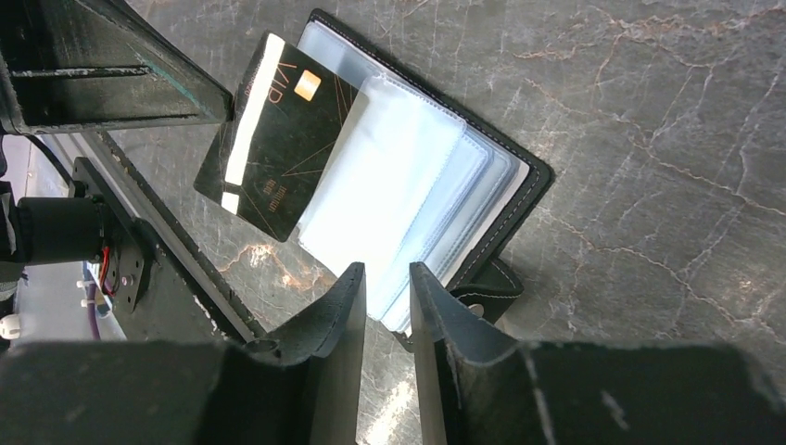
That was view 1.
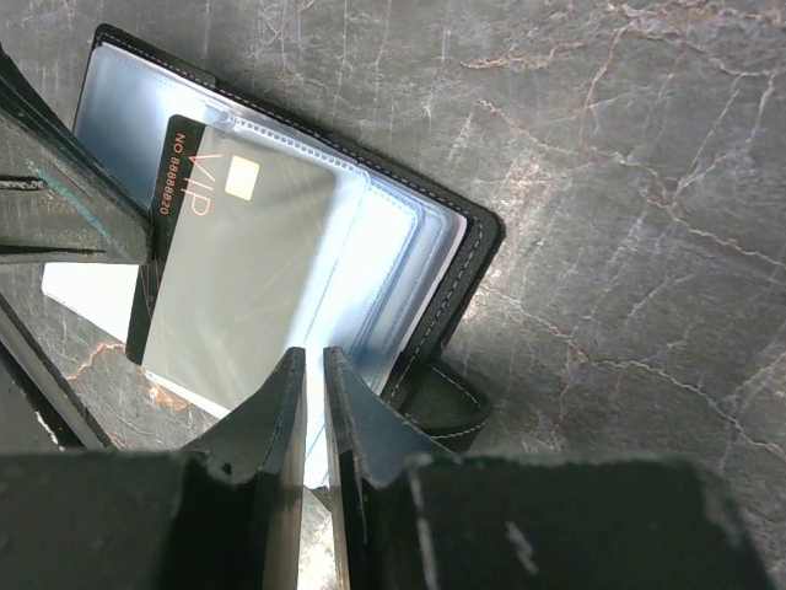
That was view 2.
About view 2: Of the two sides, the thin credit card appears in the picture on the left.
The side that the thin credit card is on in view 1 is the left.
